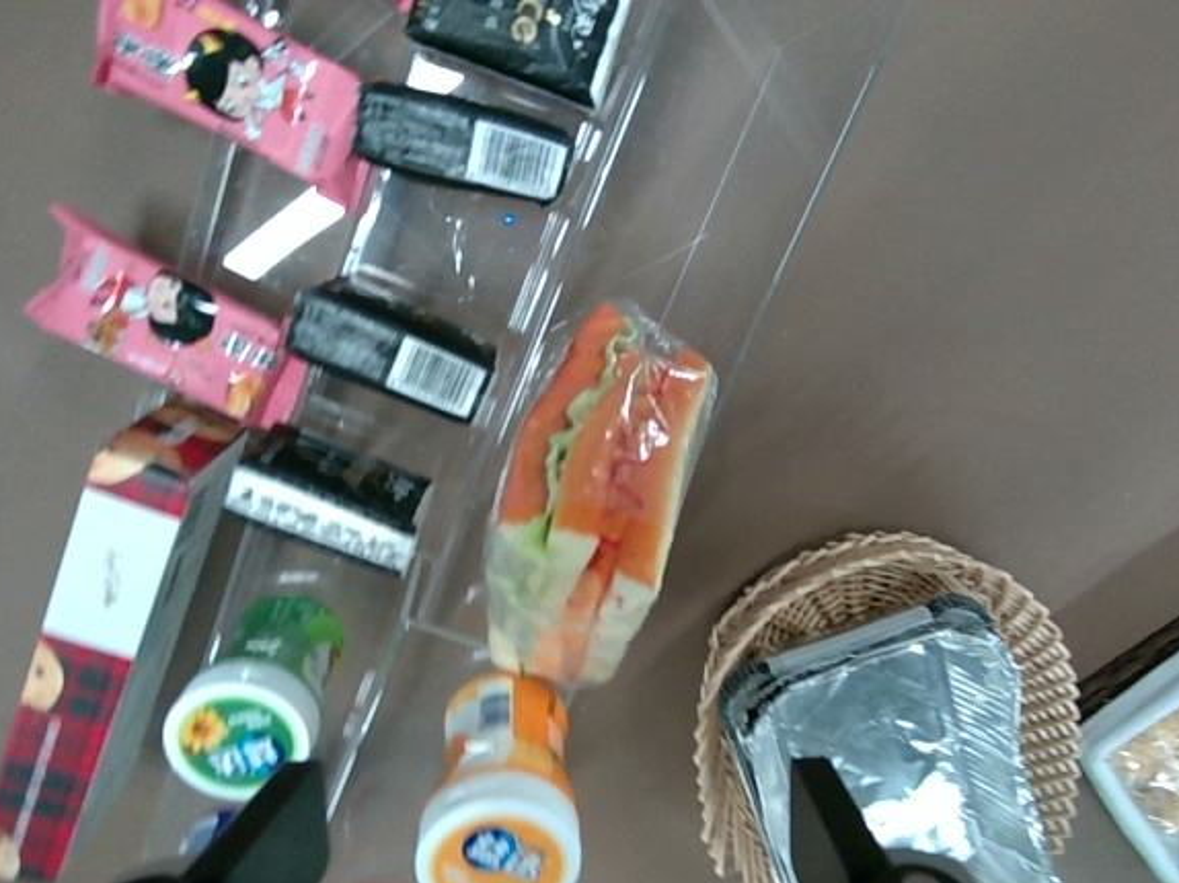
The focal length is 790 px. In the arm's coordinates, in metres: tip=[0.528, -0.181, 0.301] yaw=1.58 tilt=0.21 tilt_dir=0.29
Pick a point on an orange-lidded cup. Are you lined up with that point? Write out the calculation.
Orange-lidded cup: pixel (498, 824)
Going straight down, the gripper lands at: (565, 598)
Gap right in the picture ≈ -0.026 m
Gap up in the picture ≈ -0.083 m
Picture right, in the arm's axes = (cos(yaw), sin(yaw)) = (cos(1.58), sin(1.58)) = (-0.009, 1.000)
Picture up, in the arm's axes = (-sin(yaw), cos(yaw)) = (-1.000, -0.009)
Move = gap right × picture right + gap up × picture up = -0.026 × (-0.009, 1.000) + (-0.083) × (-1.000, -0.009) = (0.083, -0.025) m
Goal = tip + move = (0.528, -0.181) + (0.083, -0.025) = (0.611, -0.206) m
Length of the move = √(0.083² + (-0.025)²) = 0.087 m
Lined up (within 0.02 m)? 0.087 ≥ 0.02, so no
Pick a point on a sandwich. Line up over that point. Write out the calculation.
Sandwich: pixel (596, 495)
Going straight down, the gripper lands at: (565, 598)
Gap right in the picture ≈ 0.009 m
Gap up in the picture ≈ 0.032 m
Picture right, in the arm's axes = (cos(yaw), sin(yaw)) = (cos(1.58), sin(1.58)) = (-0.009, 1.000)
Picture up, in the arm's axes = (-sin(yaw), cos(yaw)) = (-1.000, -0.009)
Move = gap right × picture right + gap up × picture up = 0.009 × (-0.009, 1.000) + 0.032 × (-1.000, -0.009) = (-0.032, 0.009) m
Goal = tip + move = (0.528, -0.181) + (-0.032, 0.009) = (0.496, -0.172) m
Length of the move = √((-0.032)² + 0.009²) = 0.033 m
Lined up before moving (within 0.02 m)? 0.033 ≥ 0.02, so no
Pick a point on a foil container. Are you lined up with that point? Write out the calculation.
Foil container: pixel (904, 750)
Going straight down, the gripper lands at: (565, 598)
Gap right in the picture ≈ 0.199 m
Gap up in the picture ≈ -0.212 m
Picture right, in the arm's axes = (cos(yaw), sin(yaw)) = (cos(1.58), sin(1.58)) = (-0.009, 1.000)
Picture up, in the arm's axes = (-sin(yaw), cos(yaw)) = (-1.000, -0.009)
Move = gap right × picture right + gap up × picture up = 0.199 × (-0.009, 1.000) + (-0.212) × (-1.000, -0.009) = (0.210, 0.201) m
Goal = tip + move = (0.528, -0.181) + (0.210, 0.201) = (0.738, 0.020) m
Length of the move = √(0.210² + 0.201²) = 0.291 m
Lined up (within 0.02 m)? 0.291 ≥ 0.02, so no
